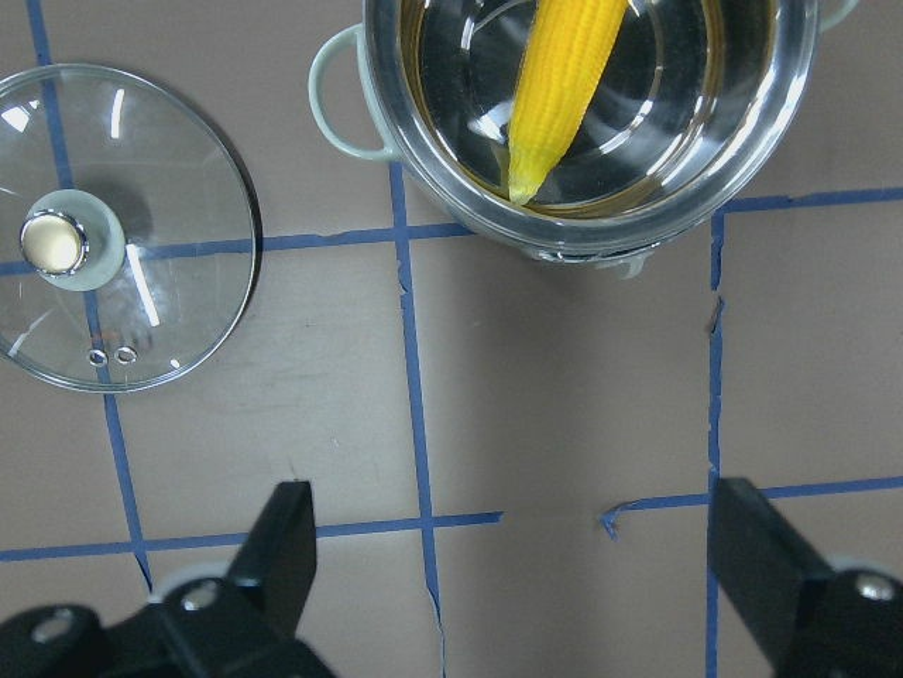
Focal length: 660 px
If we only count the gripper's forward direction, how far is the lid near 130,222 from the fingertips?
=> 33.5 cm
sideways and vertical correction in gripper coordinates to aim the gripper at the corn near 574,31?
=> 4.8 cm to the right and 16.5 cm up
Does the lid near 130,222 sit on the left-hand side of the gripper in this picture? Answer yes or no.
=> yes
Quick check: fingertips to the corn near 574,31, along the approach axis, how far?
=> 26.5 cm
